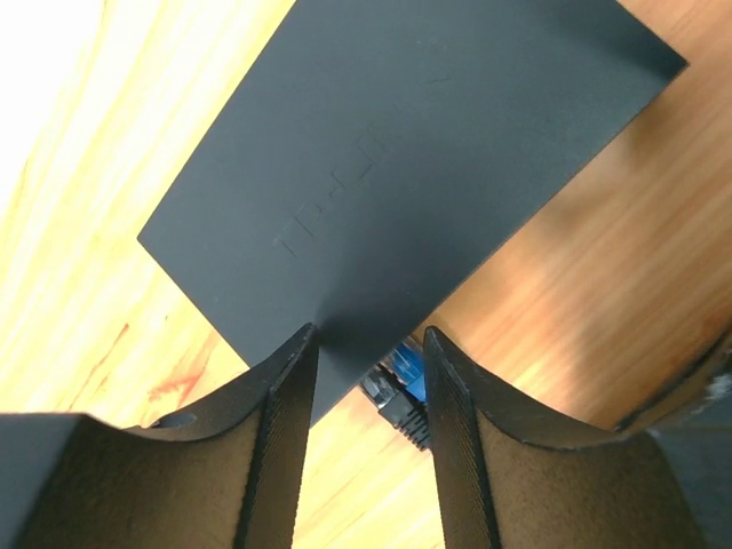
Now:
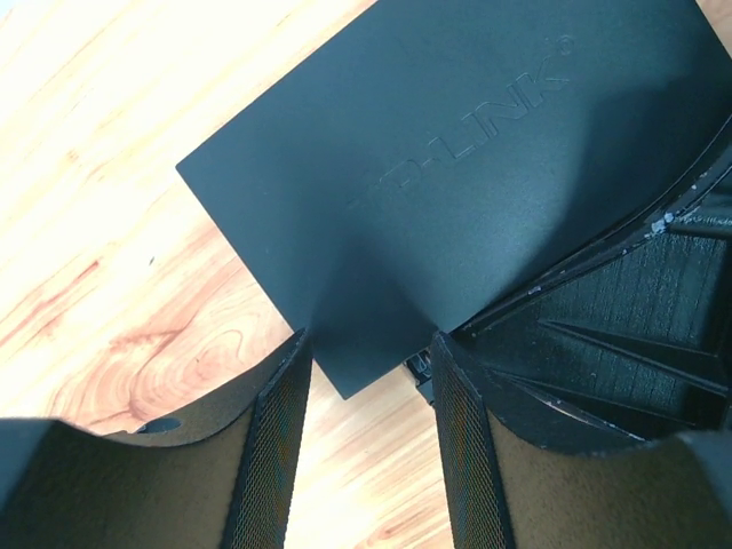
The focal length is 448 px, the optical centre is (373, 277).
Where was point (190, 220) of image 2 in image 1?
hidden
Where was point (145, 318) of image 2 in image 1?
[170, 369]
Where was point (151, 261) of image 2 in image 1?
[166, 318]
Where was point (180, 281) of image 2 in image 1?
[190, 333]
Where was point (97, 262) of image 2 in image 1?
[128, 324]
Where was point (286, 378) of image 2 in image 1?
on the gripper
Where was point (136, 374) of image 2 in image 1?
hidden
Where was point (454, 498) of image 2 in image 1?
on the gripper
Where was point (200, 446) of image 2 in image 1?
on the gripper
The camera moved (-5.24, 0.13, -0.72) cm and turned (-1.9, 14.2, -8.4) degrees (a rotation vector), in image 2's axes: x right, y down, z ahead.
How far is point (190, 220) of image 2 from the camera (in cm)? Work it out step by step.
Same point in image 1: hidden, so can't triangulate
Depth by eye ≈ 17.7 cm
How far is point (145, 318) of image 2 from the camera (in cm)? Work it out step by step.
Same point in image 1: (170, 369)
Lens distortion: small
Without the rotation = (170, 369) rotated by (1.9, -14.2, 8.4) degrees = (5, 323)
Disparity in x = 5 − 145 = -140 px
Pixels from centre = 5 − 373 = -368 px
Depth = (focal length × move right − pixels from centre × move ahead) / disparity = (448 × (-5.24) − (-368) × (-0.72)) / (-140) = (-2347.52 − 264.96) / (-140) = -2612.48 / (-140) = 18.7 cm
